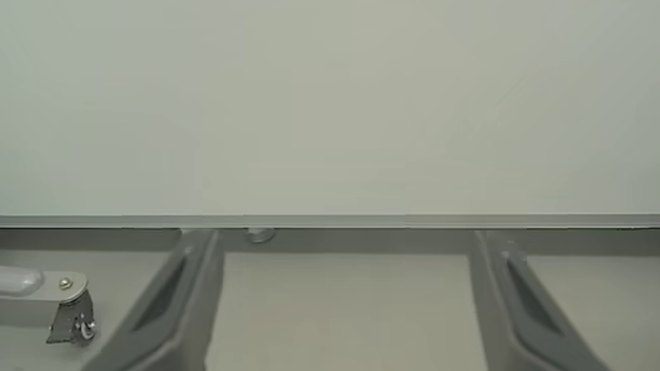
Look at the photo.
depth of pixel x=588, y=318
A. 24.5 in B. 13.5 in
A.
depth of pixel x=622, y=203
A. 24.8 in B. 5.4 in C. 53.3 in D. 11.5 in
A.
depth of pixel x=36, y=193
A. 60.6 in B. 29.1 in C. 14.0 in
B.
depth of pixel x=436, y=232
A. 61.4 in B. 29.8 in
B.
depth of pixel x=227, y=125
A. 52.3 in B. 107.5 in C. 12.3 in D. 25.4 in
D.
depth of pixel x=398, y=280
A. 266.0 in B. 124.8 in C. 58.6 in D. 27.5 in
D.
